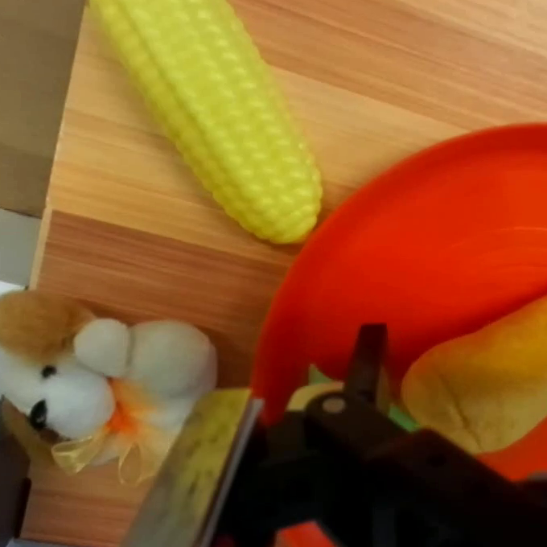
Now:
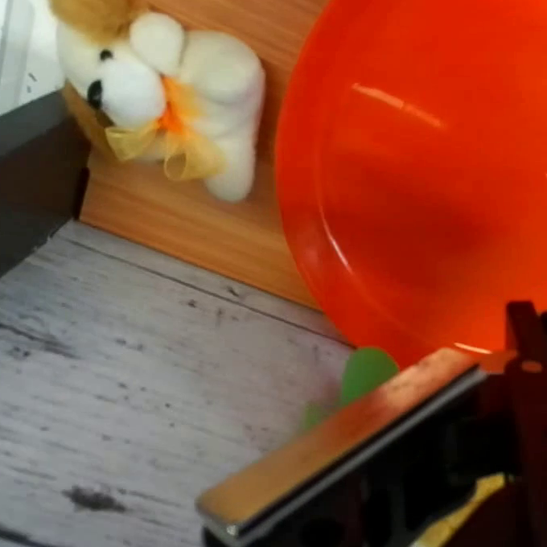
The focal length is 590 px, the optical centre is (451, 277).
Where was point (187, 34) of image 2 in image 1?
[133, 331]
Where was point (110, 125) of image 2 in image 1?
[56, 441]
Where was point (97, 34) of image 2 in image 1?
[39, 354]
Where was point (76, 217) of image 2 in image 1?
[17, 535]
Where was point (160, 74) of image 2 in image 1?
[107, 378]
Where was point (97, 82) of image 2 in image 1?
[41, 402]
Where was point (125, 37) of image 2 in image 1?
[68, 350]
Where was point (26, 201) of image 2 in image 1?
out of view
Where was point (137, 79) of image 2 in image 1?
[84, 389]
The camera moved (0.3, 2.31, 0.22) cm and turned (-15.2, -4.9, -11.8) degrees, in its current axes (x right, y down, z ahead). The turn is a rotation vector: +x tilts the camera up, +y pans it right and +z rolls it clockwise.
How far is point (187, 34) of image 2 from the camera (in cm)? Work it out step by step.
In image 1: (133, 331)
Lens distortion: small
Without the rotation = (133, 331) rotated by (15.2, 4.9, 11.8) degrees = (200, 115)
Disparity in y = 115 - 34 = 81 px
Pixels from centre = 115 - 277 = -162 px
Depth = (focal length * move down - pixels from centre * move ahead) / disparity = (590 * 2.31 - (-162) * 0.22) / 81 = (1362.9 - (-35.64)) / 81 = 1398.54 / 81 = 17.3 cm
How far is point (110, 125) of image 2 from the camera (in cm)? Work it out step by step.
In image 1: (56, 441)
Lens distortion: small
Without the rotation = (56, 441) rotated by (15.2, 4.9, 11.8) degrees = (124, 205)
Disparity in y = 205 - 125 = 80 px
Pixels from centre = 205 - 277 = -72 px
Depth = (focal length * move down - pixels from centre * move ahead) / disparity = (590 * 2.31 - (-72) * 0.22) / 80 = (1362.9 - (-15.84)) / 80 = 1378.74 / 80 = 17.2 cm
